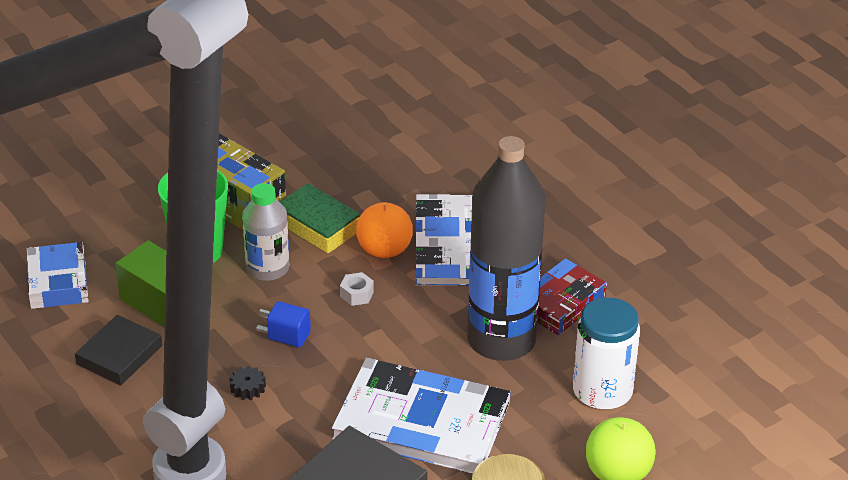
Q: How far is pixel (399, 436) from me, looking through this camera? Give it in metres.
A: Close to 2.31 m.
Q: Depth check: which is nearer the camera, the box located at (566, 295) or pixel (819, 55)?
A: The box located at (566, 295) is closer.
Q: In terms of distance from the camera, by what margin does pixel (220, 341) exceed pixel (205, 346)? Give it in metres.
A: About 0.35 m.
